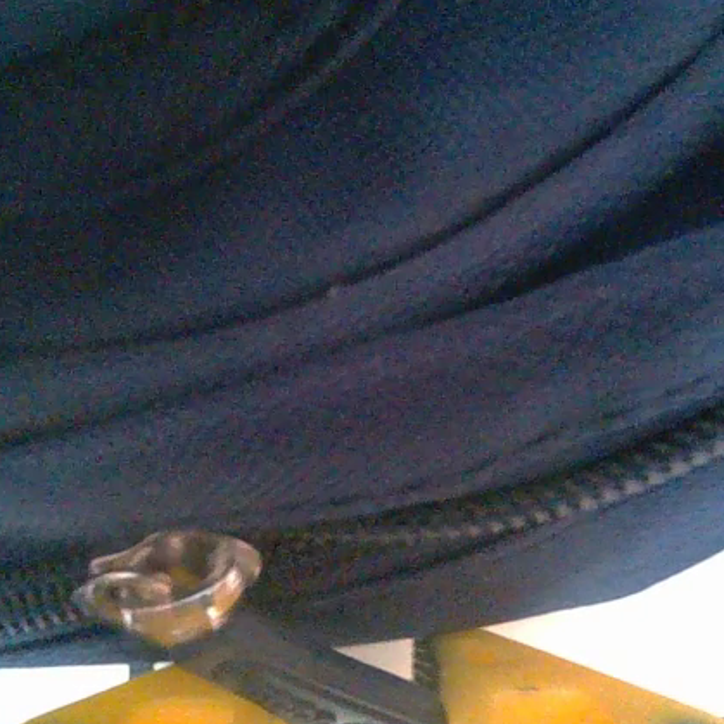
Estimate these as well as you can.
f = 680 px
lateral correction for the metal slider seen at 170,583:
left
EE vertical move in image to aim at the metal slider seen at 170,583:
up
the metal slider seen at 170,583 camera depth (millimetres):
65
